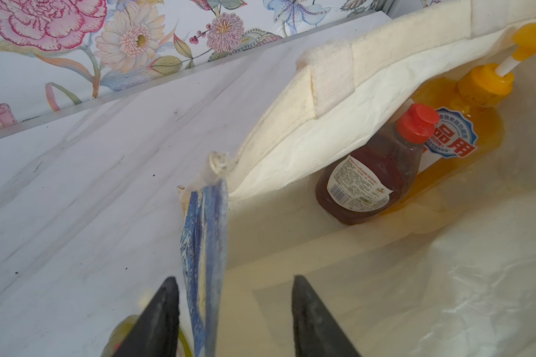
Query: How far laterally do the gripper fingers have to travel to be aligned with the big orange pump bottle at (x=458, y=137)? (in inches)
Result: 8.2 inches right
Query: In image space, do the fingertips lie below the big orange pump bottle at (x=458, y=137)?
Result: yep
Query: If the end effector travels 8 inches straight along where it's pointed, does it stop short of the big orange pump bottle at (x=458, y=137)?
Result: nope
